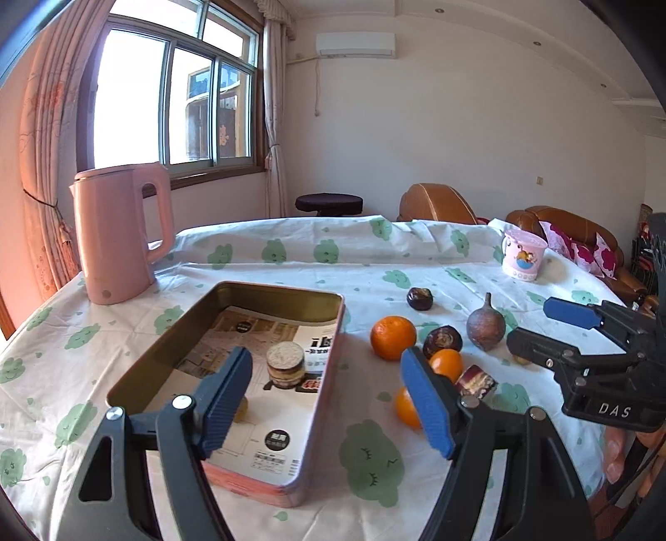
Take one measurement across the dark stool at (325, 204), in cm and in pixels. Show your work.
Real size ≈ 58.0 cm
Edge pixels: (294, 204), (363, 204)
Size in the image = 363 - 294 = 69 px
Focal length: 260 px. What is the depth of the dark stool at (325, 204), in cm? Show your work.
Depth = focal length * real size / size in the image = 260 * 58.0 / 69 = 218.6 cm
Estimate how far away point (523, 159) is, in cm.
183.7
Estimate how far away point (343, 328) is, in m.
0.281
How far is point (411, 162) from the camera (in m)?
2.194
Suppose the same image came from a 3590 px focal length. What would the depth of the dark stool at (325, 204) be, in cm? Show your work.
Depth = focal length * real size / size in the image = 3590 * 58.0 / 69 = 3017.7 cm
